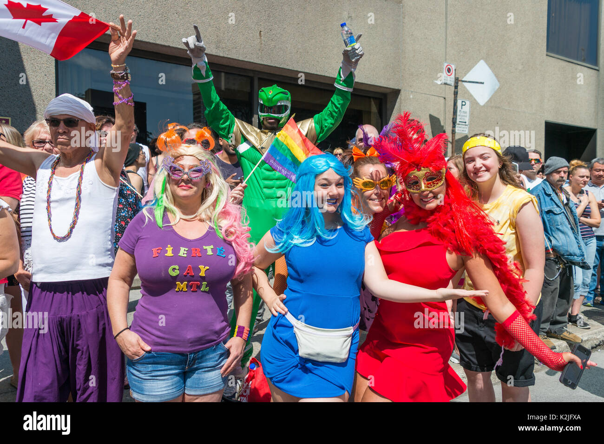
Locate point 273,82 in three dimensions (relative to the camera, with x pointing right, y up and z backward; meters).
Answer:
(-0.47, 2.31, -7.45)

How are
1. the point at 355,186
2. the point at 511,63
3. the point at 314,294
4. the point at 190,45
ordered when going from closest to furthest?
the point at 314,294, the point at 355,186, the point at 190,45, the point at 511,63

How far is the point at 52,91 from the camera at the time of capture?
553 centimetres

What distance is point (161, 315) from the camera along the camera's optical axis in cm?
209

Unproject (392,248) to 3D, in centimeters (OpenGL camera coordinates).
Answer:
(46, -13, -229)

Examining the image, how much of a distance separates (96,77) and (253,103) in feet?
7.70

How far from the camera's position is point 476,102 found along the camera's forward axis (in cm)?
933

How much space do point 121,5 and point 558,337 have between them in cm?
657

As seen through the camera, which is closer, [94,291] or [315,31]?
[94,291]

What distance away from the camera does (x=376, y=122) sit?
8664mm

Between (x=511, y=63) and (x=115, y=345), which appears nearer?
(x=115, y=345)

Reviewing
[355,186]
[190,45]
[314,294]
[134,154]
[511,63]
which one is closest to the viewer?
[314,294]

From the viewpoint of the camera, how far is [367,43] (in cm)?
786

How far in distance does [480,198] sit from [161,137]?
204 cm

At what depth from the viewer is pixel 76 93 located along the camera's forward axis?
5.86m

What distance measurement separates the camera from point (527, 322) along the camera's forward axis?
2.37 m

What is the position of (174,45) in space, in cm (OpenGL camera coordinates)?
(-174, 241, -616)

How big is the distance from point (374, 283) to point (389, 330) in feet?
1.07

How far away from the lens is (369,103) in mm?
8492

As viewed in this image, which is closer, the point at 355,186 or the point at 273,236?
the point at 273,236

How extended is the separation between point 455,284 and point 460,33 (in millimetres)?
8007

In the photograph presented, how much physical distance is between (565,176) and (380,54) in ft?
13.4

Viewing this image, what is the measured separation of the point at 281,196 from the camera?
3.37 meters
